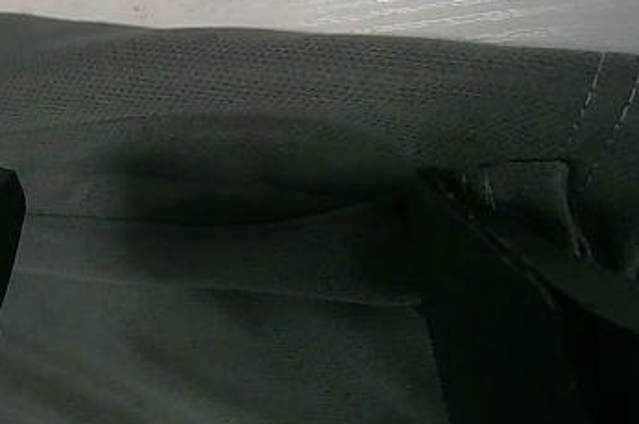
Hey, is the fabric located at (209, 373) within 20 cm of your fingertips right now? Yes.
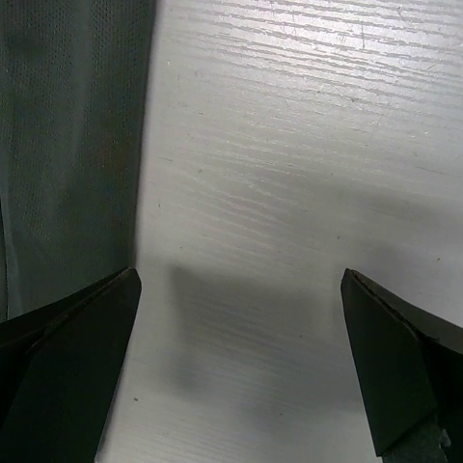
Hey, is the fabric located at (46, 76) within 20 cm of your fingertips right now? Yes.
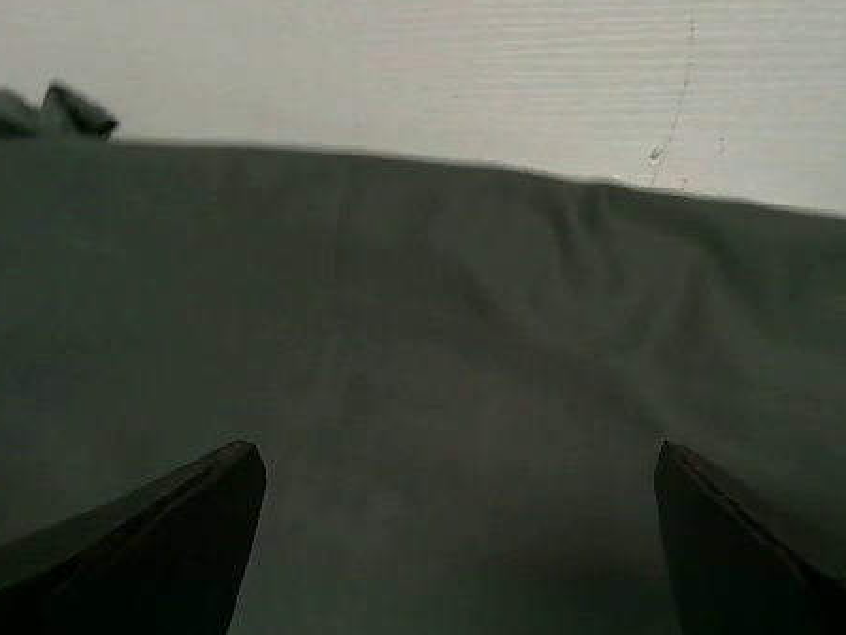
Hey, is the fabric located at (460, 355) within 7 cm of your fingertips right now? No.
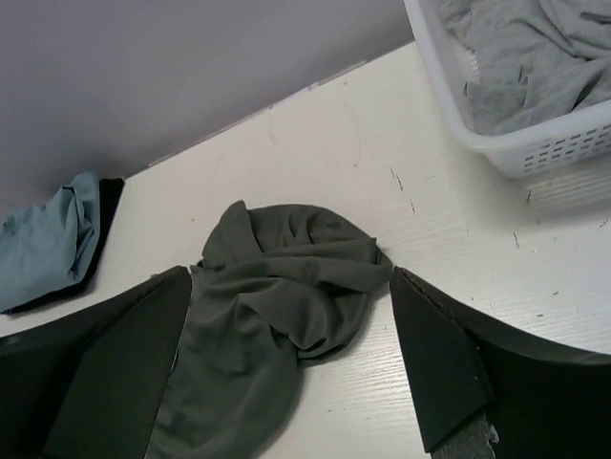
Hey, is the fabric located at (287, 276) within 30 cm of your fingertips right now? Yes.
